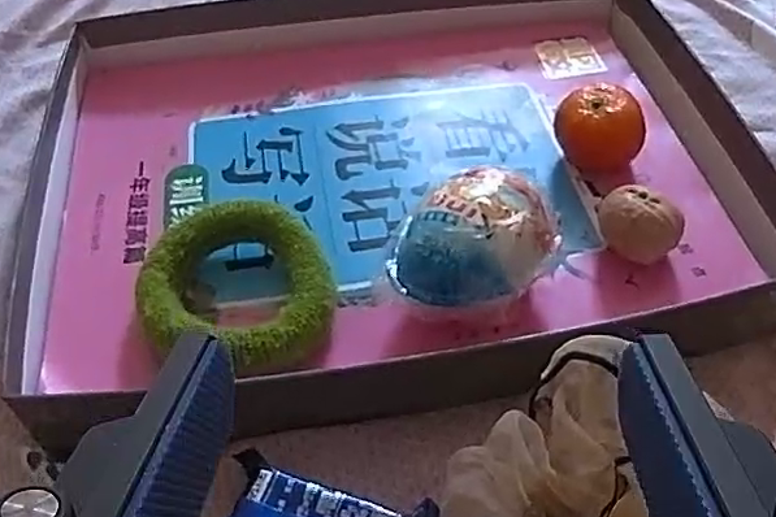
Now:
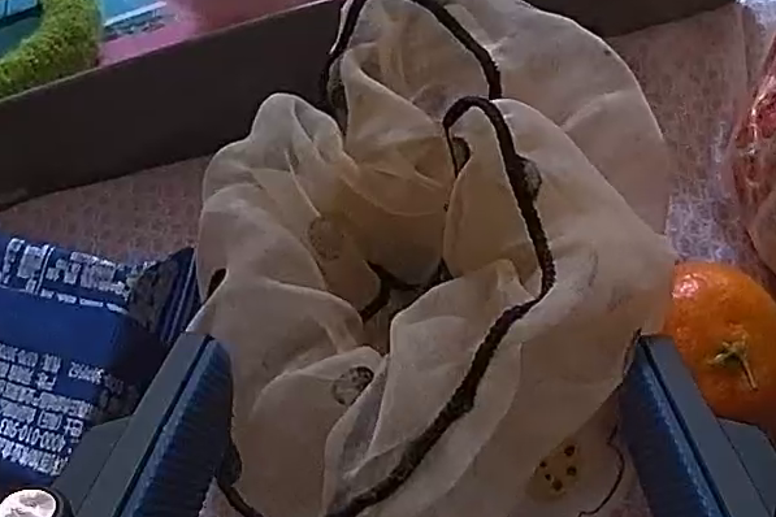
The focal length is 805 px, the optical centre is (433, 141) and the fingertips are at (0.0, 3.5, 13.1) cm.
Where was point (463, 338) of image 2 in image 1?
out of view
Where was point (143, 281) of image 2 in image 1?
out of view
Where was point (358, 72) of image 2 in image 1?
[564, 413]
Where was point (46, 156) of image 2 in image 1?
[302, 408]
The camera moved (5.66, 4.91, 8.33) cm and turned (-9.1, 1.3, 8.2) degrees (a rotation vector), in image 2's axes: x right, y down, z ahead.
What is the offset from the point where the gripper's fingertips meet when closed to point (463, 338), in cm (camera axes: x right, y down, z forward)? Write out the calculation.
Same point in image 1: out of view, so can't triangulate
Depth: about 11.2 cm
Right of the camera = (x - centre x) * depth / focal length = (463 - 433) * 11.2 / 805 = 0.4 cm
Down from the camera = (y - centre y) * depth / focal length = (338 - 141) * 11.2 / 805 = 2.7 cm
Offset = (right, down, depth) - fingertips = (0.4, 2.7, 11.2) - (0.0, 3.5, 13.1) = (0.4, -0.8, -1.9) cm
Is that point where the fingertips would close? maybe
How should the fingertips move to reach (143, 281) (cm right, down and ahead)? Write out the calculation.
Same point in image 1: out of view, so can't triangulate
Depth: about 14.3 cm
Right of the camera: about -5.5 cm
Down from the camera: about 2.6 cm
Offset = (right, down, depth) - fingertips = (-5.5, 2.6, 14.3) - (0.0, 3.5, 13.1) = (-5.5, -0.9, 1.2) cm
Is that point where the fingertips would close? no
